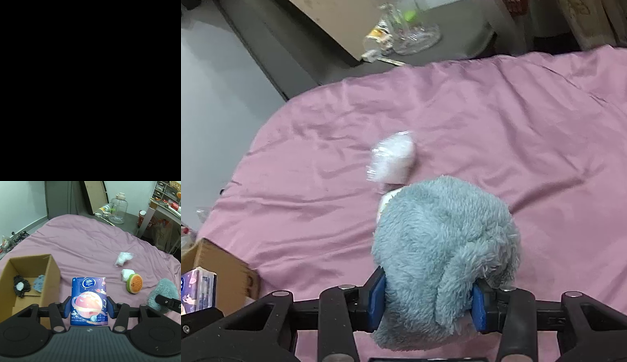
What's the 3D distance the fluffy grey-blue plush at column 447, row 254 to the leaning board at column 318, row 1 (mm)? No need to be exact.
Approximately 876 mm
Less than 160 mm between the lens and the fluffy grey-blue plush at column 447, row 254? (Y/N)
Y
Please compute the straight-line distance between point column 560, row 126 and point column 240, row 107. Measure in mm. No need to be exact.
Approximately 1625 mm
